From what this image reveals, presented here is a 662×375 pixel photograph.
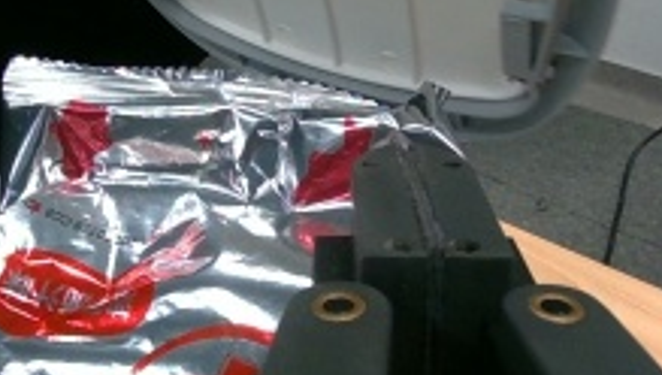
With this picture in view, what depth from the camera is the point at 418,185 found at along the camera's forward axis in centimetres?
9.9

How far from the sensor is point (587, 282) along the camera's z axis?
0.497 meters

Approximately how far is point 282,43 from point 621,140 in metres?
1.564

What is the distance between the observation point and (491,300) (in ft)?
0.263

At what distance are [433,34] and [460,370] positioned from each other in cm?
14.0

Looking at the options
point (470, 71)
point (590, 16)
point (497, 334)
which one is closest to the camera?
point (497, 334)

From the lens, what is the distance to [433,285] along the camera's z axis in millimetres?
80

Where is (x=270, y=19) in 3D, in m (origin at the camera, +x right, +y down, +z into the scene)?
(-0.022, -0.062, 0.243)

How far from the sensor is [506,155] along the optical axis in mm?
1614

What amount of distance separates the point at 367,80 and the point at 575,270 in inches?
13.37

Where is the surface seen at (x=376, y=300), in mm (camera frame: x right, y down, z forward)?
(5, 12, 73)

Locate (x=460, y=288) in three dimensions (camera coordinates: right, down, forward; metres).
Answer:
(0.016, 0.012, 0.080)

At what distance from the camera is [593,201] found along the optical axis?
4.830 feet

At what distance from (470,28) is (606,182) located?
4.773 ft

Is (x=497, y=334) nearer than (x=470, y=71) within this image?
Yes

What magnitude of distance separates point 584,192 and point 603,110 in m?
0.344

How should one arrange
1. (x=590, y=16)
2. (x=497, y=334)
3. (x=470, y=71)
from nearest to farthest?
(x=497, y=334)
(x=590, y=16)
(x=470, y=71)

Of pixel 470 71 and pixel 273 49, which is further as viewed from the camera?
pixel 273 49

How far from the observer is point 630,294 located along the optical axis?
0.485m

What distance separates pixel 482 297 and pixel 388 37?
0.488ft

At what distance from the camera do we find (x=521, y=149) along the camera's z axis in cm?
163.0

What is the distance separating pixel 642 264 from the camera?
4.334 ft
